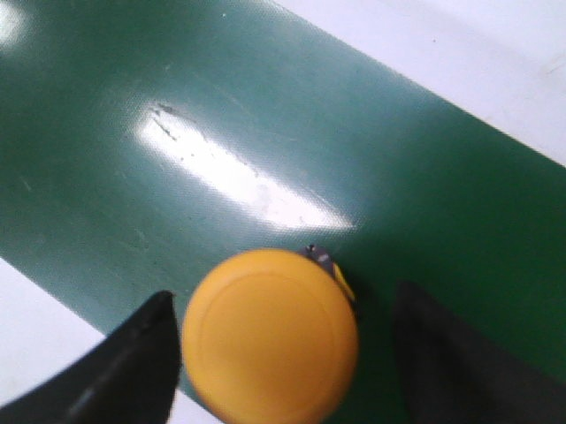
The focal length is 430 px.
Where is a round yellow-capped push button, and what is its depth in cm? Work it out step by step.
Position in the image: (270, 333)
Edge pixels: (182, 336), (356, 336)
Span in pixels = 356 − 182 = 174 px
Actual span ≈ 4.0 cm
Distance = focal length × actual span ÷ span in pixels = 430 × 4.0 ÷ 174 = 9.9 cm
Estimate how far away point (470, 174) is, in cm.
16.6
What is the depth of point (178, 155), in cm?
18.1
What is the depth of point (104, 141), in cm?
18.6
